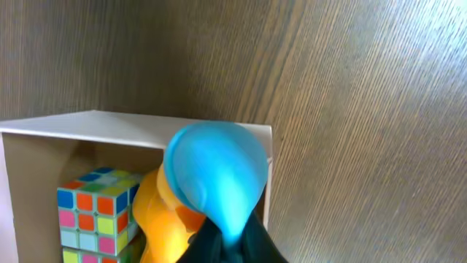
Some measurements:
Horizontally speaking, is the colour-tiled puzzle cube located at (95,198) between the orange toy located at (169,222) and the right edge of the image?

No

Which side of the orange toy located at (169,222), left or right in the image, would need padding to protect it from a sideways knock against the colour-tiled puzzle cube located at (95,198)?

Left

